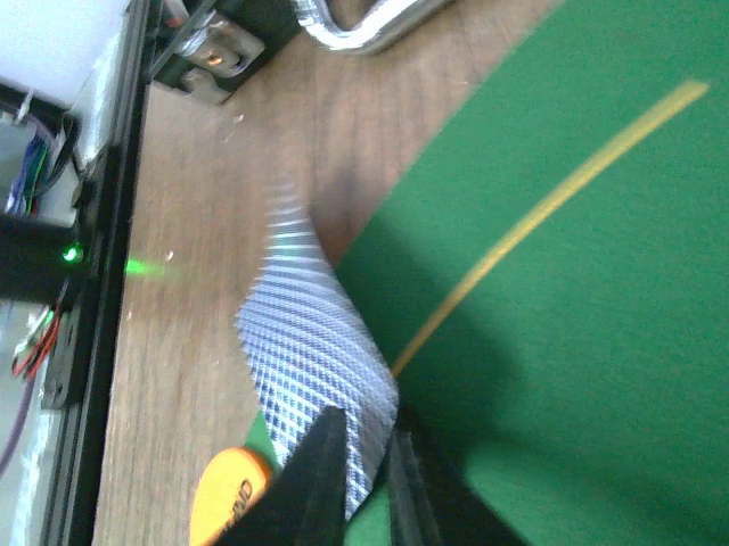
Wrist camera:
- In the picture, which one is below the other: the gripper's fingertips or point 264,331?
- the gripper's fingertips
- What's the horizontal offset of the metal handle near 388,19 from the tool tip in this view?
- right: 0.5 cm
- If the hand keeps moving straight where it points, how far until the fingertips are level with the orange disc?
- around 2.2 cm
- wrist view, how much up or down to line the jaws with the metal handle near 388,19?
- up: 8.3 cm
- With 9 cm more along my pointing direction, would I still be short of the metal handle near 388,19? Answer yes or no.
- no
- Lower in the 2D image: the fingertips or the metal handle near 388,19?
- the fingertips
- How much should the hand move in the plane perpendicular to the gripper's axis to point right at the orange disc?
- left: 4.0 cm, then down: 4.0 cm
